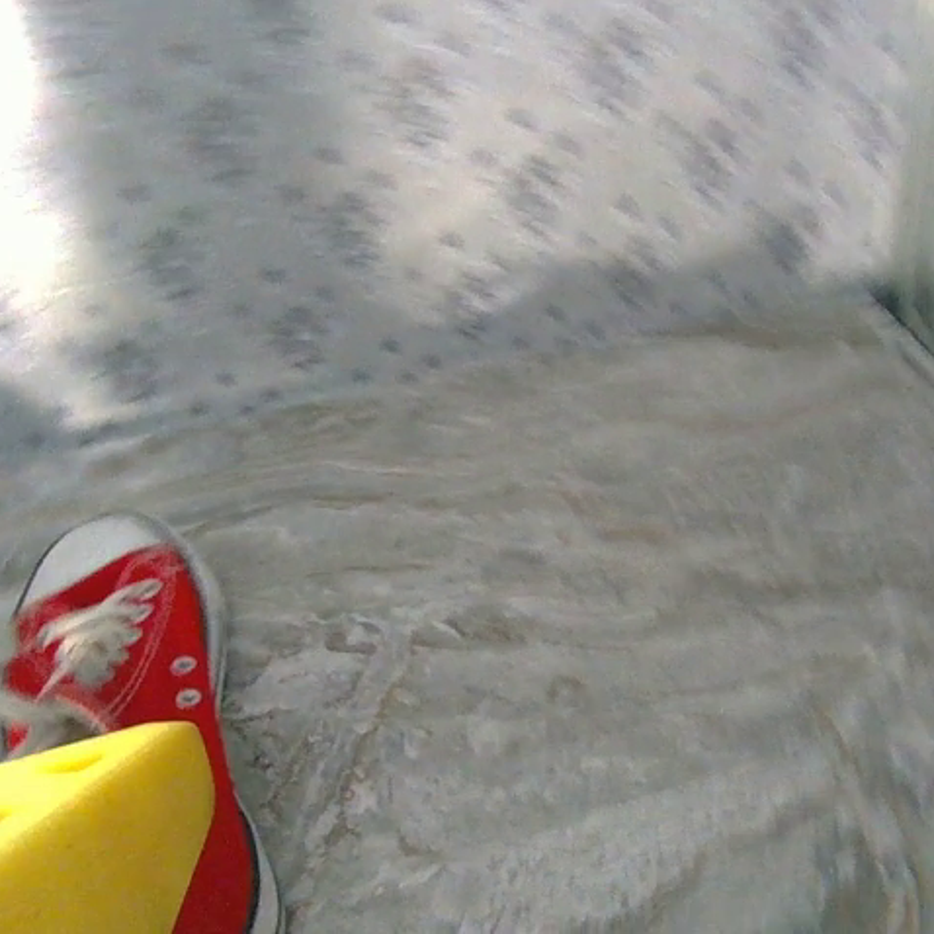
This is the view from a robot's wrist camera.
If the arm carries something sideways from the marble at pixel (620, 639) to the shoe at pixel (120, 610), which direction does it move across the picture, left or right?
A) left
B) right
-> A) left
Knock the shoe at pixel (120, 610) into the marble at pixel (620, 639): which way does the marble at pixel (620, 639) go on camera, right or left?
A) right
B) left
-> A) right
